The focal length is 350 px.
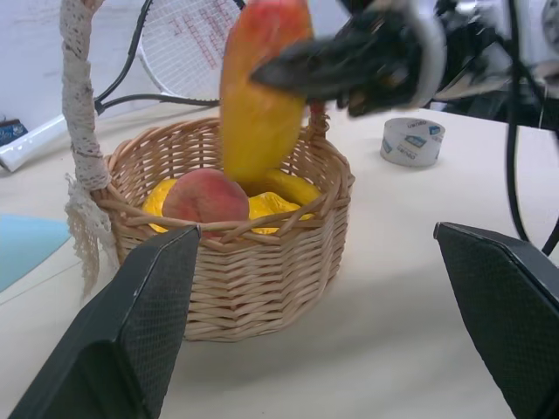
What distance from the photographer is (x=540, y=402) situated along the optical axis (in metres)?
0.06

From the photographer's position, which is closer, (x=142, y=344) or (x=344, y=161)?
(x=142, y=344)

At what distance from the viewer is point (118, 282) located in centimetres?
6.6

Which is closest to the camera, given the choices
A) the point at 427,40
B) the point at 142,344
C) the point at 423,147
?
the point at 142,344

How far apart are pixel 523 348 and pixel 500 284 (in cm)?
1.3

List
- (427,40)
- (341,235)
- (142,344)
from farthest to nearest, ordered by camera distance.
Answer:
(341,235) > (427,40) > (142,344)

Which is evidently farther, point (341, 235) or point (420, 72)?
point (341, 235)

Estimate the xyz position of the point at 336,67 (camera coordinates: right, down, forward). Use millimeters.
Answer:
(33, -78, 189)

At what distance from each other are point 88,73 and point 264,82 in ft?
0.32

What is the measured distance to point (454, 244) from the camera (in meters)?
0.09

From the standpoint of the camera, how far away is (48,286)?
0.30 meters

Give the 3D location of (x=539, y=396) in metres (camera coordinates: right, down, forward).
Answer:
(0.047, 0.034, 0.062)

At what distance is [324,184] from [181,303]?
0.801 ft

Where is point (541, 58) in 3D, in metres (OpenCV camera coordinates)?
(0.165, -0.095, 0.212)

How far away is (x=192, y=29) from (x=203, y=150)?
54.3 centimetres

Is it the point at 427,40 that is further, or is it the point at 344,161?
the point at 344,161

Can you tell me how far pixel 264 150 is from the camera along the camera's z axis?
0.24 m

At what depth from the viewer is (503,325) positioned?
0.233 feet

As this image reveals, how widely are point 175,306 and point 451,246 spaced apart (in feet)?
0.24

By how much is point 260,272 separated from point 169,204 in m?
0.08

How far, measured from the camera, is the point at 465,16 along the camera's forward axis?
0.20 m

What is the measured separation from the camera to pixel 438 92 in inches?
8.38

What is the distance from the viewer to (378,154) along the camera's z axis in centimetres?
55.9
